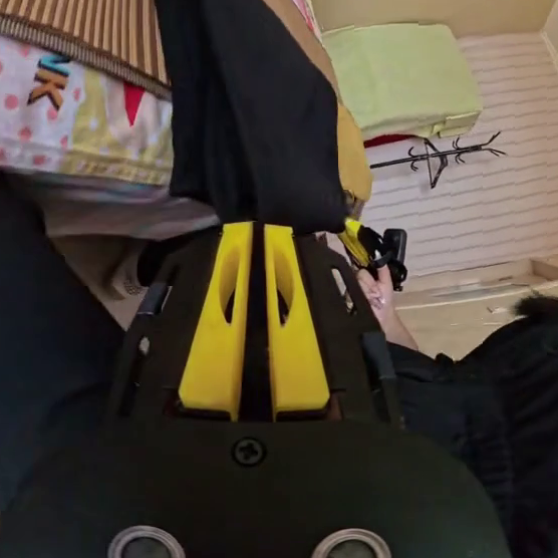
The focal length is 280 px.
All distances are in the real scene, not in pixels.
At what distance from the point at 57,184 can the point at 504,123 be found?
3.303m

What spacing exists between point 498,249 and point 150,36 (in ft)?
10.383

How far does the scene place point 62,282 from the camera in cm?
14.4

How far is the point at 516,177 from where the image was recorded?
2084 mm

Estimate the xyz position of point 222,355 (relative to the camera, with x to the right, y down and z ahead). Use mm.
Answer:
(-15, 21, 74)

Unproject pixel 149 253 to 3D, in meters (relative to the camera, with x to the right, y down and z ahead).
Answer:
(-0.358, -0.063, 0.729)

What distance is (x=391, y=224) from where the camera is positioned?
2.575m

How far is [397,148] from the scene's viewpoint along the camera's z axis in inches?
93.53

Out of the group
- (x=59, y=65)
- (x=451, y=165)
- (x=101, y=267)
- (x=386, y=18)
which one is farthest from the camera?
(x=451, y=165)

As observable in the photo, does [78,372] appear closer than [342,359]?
No

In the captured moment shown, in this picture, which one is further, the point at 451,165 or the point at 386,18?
the point at 451,165

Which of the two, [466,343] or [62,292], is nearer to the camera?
[62,292]

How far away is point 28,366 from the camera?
0.351 ft

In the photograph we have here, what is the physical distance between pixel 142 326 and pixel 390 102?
8.272ft

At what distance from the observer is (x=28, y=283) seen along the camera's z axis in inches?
4.74

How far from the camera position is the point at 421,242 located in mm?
2614

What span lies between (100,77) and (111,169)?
72 millimetres

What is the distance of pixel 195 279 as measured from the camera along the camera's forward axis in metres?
0.092

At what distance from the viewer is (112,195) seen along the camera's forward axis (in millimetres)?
222

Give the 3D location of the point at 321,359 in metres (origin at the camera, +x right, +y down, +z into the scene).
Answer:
(0.012, 0.022, 0.076)

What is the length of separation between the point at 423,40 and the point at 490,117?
1.010 metres

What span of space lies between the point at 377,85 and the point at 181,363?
256.8 cm

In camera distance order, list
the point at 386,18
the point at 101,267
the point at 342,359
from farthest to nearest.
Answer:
the point at 386,18 > the point at 101,267 > the point at 342,359
